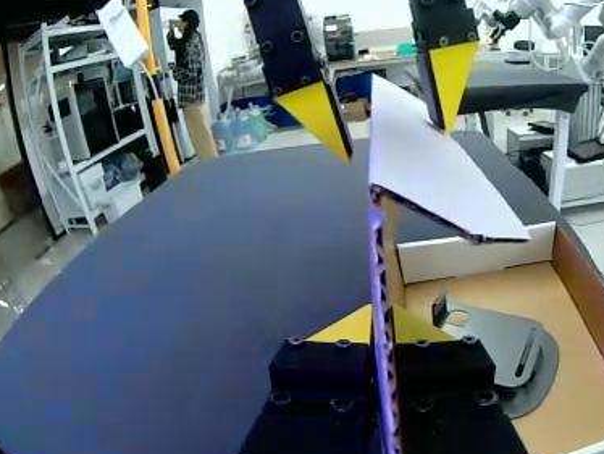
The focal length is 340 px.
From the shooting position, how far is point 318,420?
6.9 cm

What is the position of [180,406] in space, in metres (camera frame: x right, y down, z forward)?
(-0.096, 0.131, 0.215)

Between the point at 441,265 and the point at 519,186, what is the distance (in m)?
0.209

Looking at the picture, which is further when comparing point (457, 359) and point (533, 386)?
point (533, 386)

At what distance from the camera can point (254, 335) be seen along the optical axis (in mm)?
268

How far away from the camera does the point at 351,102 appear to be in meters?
4.103

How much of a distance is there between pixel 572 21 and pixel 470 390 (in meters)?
1.524

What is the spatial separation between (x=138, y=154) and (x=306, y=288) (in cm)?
355.2

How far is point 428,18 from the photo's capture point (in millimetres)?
102

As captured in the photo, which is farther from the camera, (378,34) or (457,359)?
(378,34)

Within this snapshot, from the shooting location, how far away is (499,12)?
104.1cm

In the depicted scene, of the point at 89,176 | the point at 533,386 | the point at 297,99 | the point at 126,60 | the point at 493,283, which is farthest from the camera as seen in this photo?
the point at 89,176

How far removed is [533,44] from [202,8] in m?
4.427

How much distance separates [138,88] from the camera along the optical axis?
3276 millimetres

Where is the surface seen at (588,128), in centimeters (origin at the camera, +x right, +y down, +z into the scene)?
(155.8, -51.6, 133.0)

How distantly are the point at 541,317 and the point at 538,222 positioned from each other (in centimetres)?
14.3

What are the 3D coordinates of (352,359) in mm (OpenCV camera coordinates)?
(11, 33, 80)

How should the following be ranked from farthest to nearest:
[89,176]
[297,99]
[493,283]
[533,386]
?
[89,176] → [493,283] → [533,386] → [297,99]

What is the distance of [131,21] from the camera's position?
2.686 ft

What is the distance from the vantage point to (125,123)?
10.455 ft

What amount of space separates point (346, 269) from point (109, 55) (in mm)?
3606

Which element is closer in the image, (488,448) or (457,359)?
(488,448)

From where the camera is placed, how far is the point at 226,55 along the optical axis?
4593 mm
